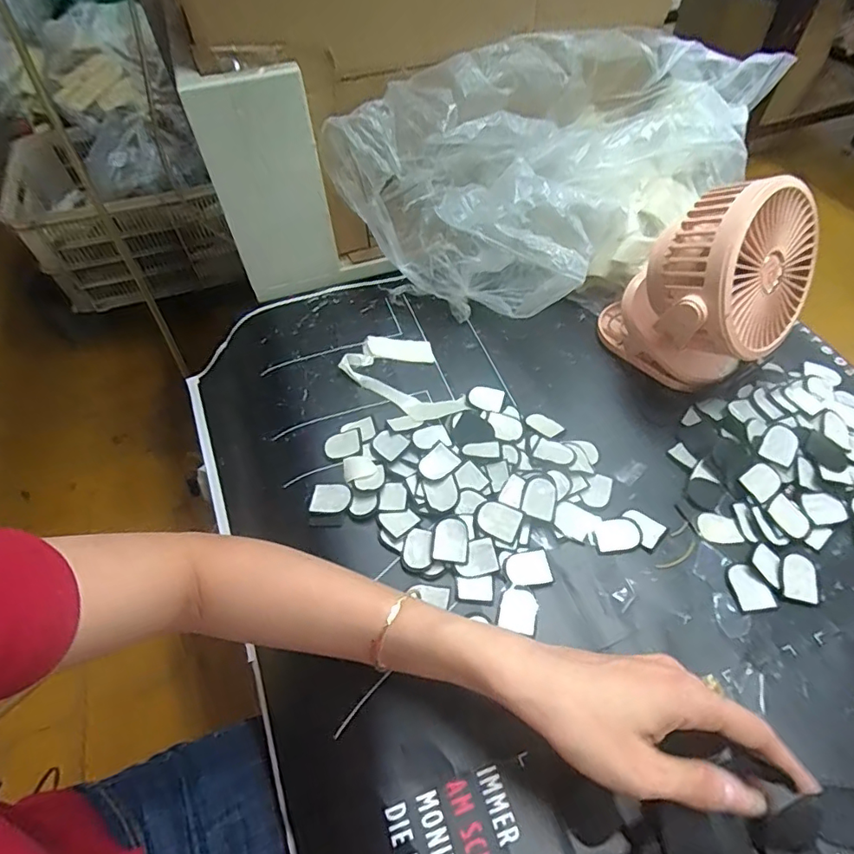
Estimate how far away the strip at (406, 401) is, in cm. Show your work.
Endpoints: (363, 341), (464, 410)
True size ≈ 11.3 cm
Size in the image = √((464 - 363)² + (410 - 341)²) = 122 px
Focal length ≈ 520 px
Distance = focal length · true size / size in the image = 520 · 11.3 / 122 = 48.2 cm
